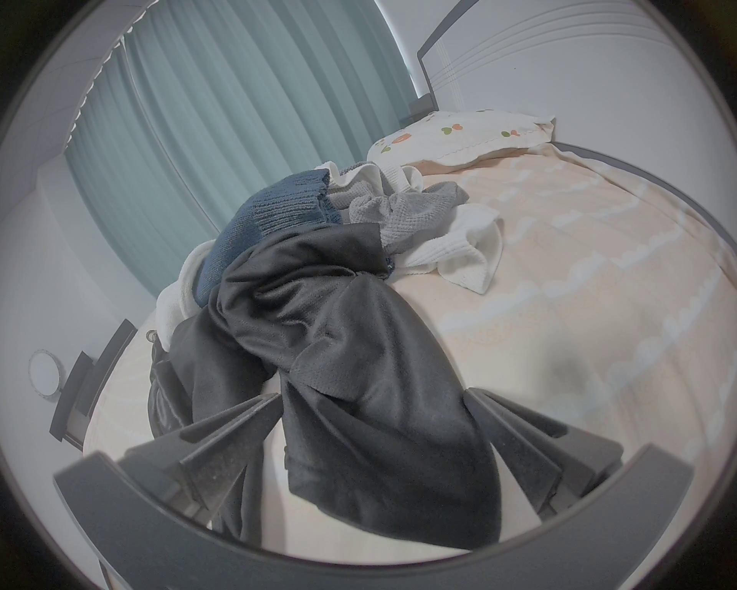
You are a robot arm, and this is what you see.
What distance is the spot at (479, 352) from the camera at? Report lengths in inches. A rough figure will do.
Depth: 4 in.
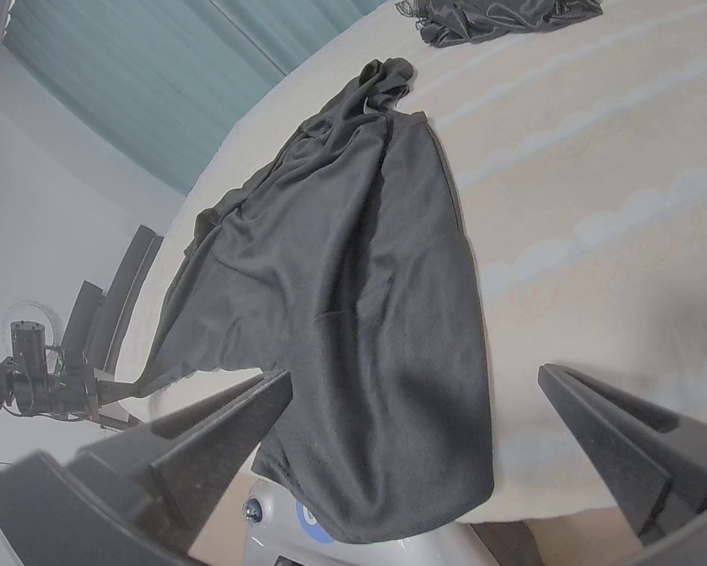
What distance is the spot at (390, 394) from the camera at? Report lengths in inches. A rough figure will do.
Depth: 5 in.
